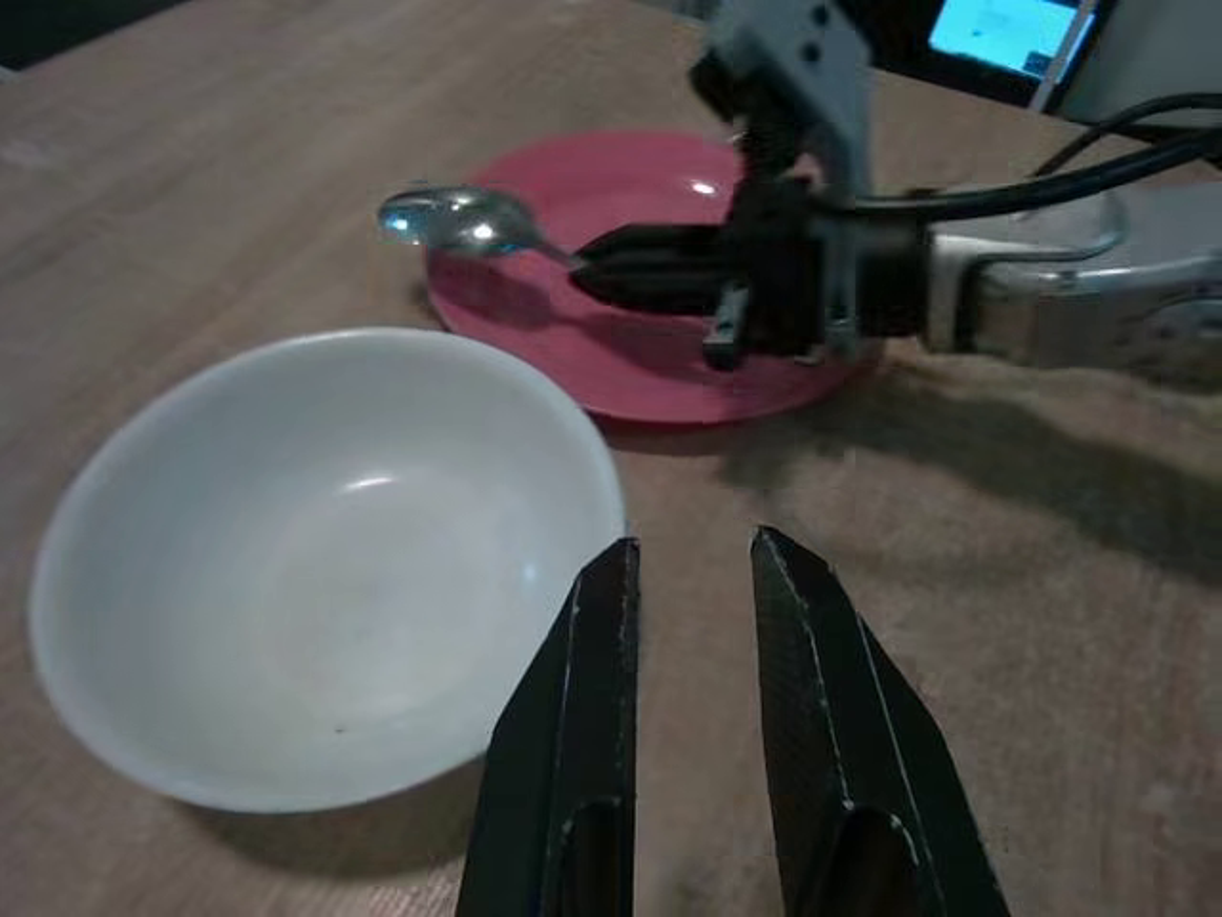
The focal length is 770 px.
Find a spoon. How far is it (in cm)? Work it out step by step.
Position in the image: (468, 220)
Edges: (478, 257), (486, 189)
Size in pixels = √((486 − 478)² + (257 − 189)²) = 68 px
True size ≈ 2.8 cm
Depth = focal length × true size / size in pixels = 770 × 2.8 / 68 = 31.7 cm
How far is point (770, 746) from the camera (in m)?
0.087
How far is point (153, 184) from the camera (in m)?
0.392
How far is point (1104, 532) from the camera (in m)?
0.300
